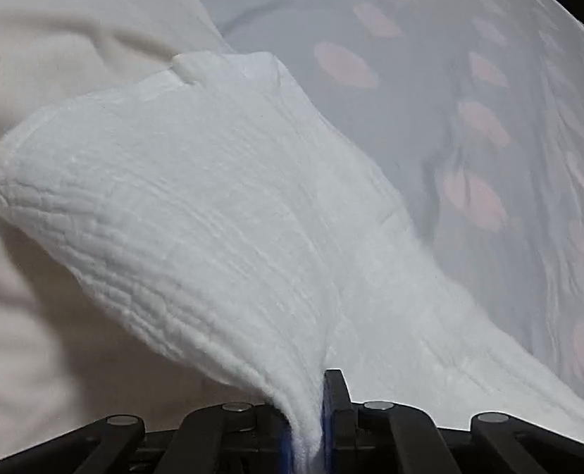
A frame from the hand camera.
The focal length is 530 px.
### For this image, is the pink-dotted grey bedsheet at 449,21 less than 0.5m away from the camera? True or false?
False.

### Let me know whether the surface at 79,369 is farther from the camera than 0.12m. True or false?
True.

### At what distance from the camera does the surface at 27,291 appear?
0.189m.

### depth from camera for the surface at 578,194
0.573m.

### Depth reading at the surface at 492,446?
0.081m.

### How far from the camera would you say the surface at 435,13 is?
0.707m.

